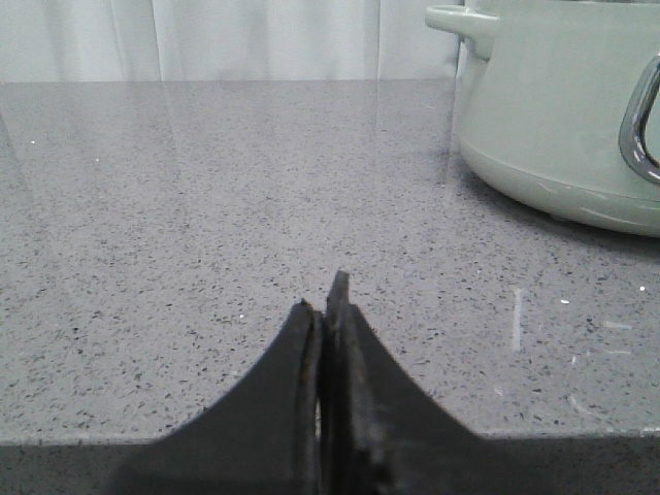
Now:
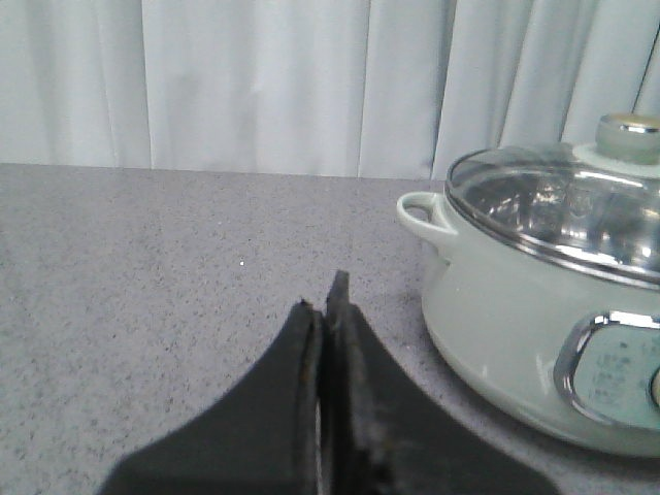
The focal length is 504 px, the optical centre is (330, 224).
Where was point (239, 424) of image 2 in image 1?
on the gripper
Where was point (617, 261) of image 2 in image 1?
out of view
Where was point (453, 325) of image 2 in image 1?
[495, 129]
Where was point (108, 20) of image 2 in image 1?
out of view
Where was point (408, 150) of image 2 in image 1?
[430, 44]
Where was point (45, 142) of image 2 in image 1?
[53, 58]
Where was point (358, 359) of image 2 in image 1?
on the gripper
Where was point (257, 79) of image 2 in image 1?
out of view
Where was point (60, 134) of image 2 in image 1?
[67, 47]
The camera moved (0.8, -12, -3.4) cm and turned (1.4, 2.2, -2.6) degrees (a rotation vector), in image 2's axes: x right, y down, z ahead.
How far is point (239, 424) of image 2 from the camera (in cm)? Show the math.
In image 1: it moves with the camera, so can't triangulate
Depth by eye ≈ 6.7 cm
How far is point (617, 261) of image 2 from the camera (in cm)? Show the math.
In image 1: out of view, so can't triangulate
Depth by eye ≈ 28.0 cm
